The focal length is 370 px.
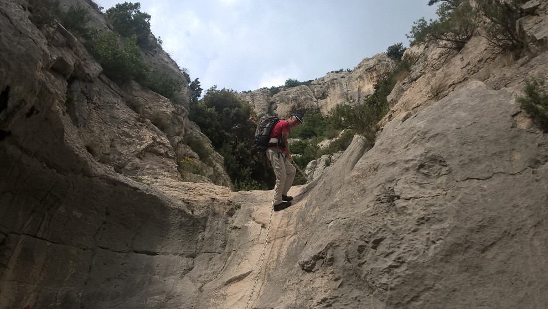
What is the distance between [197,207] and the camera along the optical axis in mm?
7804

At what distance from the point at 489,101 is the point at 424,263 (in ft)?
7.83

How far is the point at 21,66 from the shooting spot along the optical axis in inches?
203

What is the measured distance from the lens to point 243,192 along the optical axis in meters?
8.75

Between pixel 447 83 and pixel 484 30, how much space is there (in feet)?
4.40

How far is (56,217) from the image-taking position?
20.0 feet

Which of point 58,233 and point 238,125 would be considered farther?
point 238,125

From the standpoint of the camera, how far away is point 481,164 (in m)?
4.24

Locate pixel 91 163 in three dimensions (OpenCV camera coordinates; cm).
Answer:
(-314, 16, 641)

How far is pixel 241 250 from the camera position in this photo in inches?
276

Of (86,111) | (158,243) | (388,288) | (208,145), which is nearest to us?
(388,288)

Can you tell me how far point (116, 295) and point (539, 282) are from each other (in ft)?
18.4

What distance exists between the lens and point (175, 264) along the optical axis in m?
6.65

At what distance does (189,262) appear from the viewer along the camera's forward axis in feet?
22.3

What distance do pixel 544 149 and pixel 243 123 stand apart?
15.1 m

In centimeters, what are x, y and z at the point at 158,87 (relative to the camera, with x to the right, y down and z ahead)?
(-449, -258, 1442)

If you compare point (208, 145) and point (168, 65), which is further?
point (168, 65)

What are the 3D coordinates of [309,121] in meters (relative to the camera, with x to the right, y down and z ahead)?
(3.58, -3.36, 38.00)

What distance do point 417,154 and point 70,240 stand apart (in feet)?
18.2

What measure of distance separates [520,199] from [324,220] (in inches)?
95.6

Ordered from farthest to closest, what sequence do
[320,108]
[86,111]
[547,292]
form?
1. [320,108]
2. [86,111]
3. [547,292]

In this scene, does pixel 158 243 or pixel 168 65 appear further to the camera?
pixel 168 65

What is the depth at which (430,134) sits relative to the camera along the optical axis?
5.00 meters
